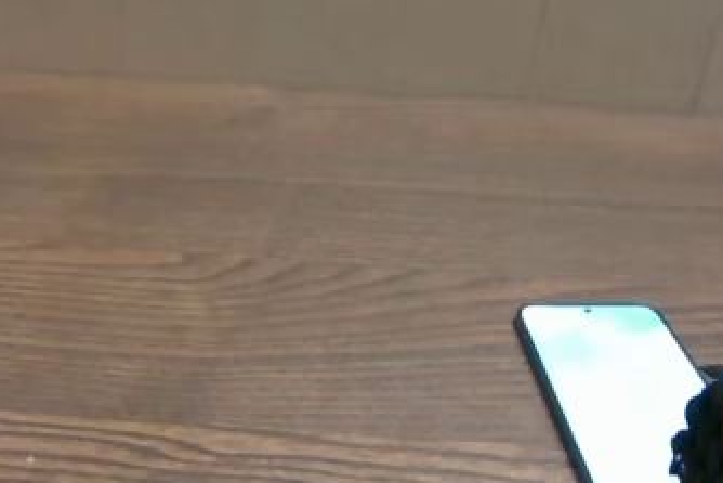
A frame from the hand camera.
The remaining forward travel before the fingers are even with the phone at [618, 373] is 18cm.
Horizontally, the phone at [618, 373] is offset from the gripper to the right.
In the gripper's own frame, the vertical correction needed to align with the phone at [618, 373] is 15cm down.
